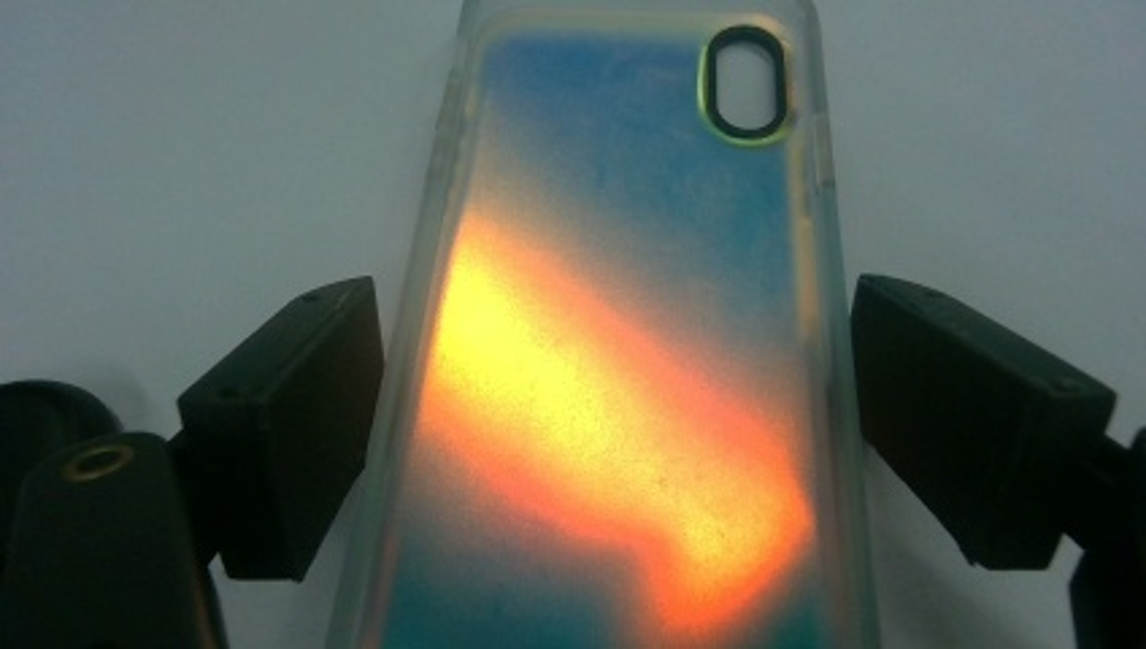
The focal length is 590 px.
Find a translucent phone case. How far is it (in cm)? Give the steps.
Pixel: (628, 352)
Edges: (398, 324), (847, 324)
Apparent span = 847 - 398 = 449 px
Real span ≈ 6.8 cm
Distance from the camera = focal length · real span / apparent span = 590 · 6.8 / 449 = 8.9 cm
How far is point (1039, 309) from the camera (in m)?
0.107
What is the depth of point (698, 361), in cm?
8.6
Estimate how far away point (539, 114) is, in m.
0.101
